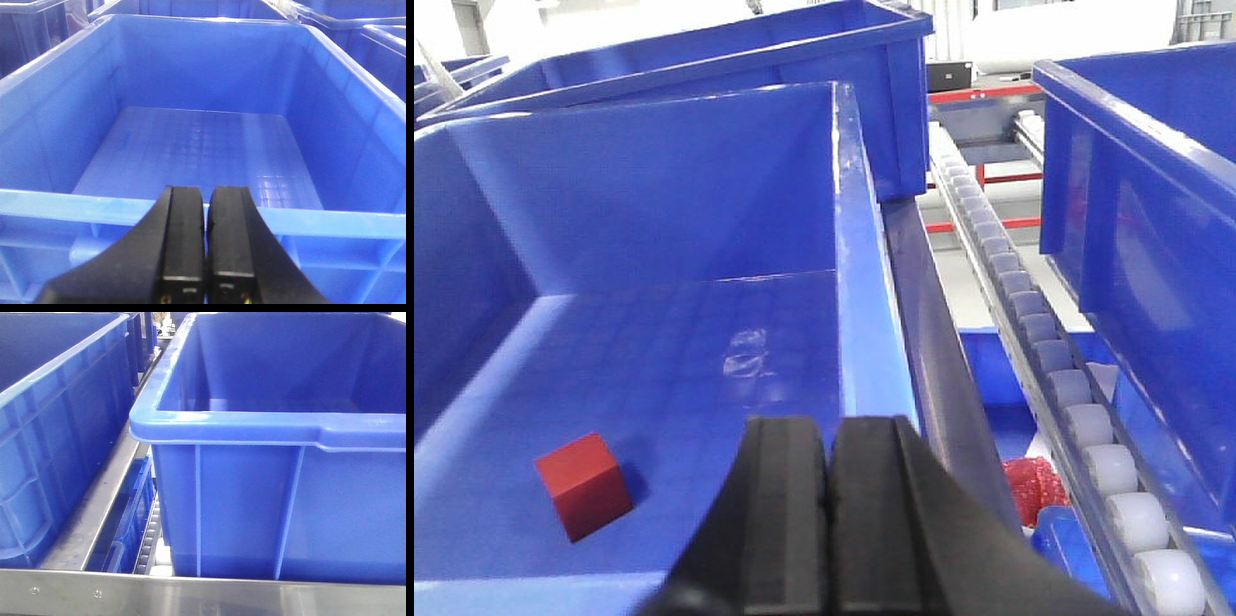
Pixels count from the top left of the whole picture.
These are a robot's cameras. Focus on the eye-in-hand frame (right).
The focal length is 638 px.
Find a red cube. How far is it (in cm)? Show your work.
Location: (584, 483)
Opposite edges: (567, 443), (604, 524)
Size in the image = √((604 − 567)² + (524 − 443)²) = 89 px
True size ≈ 4.8 cm
Distance = focal length × true size / size in the image = 638 × 4.8 / 89 = 34.4 cm
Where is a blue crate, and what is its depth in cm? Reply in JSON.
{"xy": [857, 257], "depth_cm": 23.6}
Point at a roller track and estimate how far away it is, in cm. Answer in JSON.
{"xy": [1055, 372], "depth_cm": 43.0}
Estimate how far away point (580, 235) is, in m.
0.568
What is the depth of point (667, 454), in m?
0.397
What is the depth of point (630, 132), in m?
0.525
